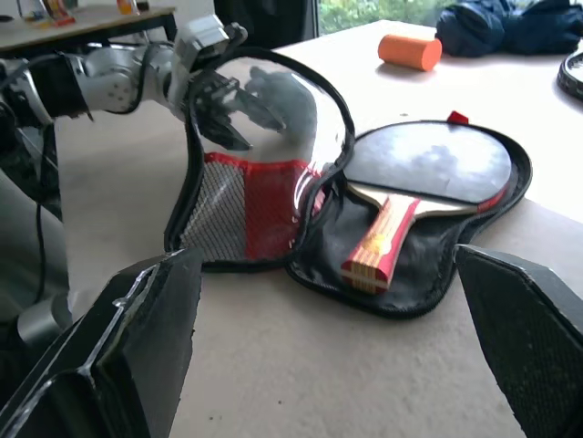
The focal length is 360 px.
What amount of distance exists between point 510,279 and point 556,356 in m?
0.017

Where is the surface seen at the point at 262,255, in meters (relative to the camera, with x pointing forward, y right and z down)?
(0.264, -0.017, 0.026)

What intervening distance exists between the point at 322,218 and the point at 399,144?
0.400 feet

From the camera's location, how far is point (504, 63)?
1.707ft

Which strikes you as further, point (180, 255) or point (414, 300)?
point (414, 300)

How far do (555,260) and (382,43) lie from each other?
47.3cm

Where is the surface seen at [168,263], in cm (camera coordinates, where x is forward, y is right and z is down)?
(7.9, -2.6, 1.0)

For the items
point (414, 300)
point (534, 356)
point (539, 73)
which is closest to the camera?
point (534, 356)

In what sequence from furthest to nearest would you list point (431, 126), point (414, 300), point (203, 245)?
point (431, 126), point (203, 245), point (414, 300)

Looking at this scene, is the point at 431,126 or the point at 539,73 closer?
the point at 431,126

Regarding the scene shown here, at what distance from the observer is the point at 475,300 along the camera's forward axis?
0.092 meters

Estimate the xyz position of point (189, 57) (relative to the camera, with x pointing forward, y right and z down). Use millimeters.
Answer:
(327, -89, -148)

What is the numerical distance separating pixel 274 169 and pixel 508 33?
0.506m

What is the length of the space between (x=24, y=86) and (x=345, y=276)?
360 mm

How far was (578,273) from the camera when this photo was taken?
20.8 cm

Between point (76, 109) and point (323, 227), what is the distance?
297mm

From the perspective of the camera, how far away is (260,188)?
0.299 meters

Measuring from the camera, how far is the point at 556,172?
288 mm

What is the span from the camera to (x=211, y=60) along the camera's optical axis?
0.339 metres

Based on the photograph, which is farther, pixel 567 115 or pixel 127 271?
pixel 567 115

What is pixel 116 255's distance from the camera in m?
0.298

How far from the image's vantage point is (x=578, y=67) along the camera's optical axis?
43.5 centimetres

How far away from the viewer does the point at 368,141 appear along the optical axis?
348 millimetres
